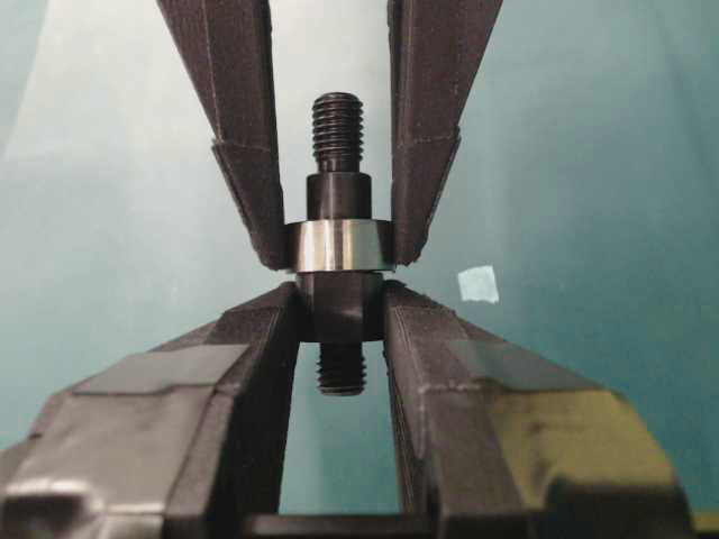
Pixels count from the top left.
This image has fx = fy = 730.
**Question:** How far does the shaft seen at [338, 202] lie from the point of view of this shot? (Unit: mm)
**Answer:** Roughly 155 mm

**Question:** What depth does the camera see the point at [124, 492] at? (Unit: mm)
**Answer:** Roughly 63 mm

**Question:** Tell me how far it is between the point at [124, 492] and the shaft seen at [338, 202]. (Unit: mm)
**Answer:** Roughly 100 mm

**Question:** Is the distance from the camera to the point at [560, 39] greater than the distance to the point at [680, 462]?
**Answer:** Yes

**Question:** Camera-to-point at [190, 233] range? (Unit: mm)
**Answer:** Roughly 257 mm

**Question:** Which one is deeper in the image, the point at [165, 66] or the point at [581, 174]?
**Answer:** The point at [165, 66]

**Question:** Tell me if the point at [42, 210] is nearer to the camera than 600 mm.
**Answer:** Yes

